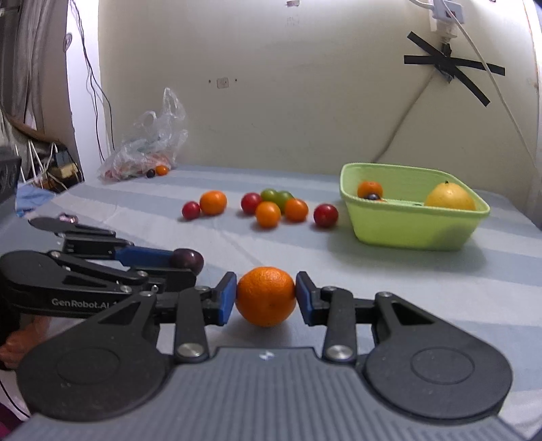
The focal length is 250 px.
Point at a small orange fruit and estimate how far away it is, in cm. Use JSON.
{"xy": [370, 189], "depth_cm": 32.8}
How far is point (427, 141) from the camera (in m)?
0.419
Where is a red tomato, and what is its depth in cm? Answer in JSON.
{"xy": [326, 215], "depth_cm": 28.7}
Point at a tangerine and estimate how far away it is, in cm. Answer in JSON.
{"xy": [212, 202], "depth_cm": 34.4}
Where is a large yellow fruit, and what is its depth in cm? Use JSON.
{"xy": [450, 197], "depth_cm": 21.0}
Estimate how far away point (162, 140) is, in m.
0.624
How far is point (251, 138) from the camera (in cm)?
59.3
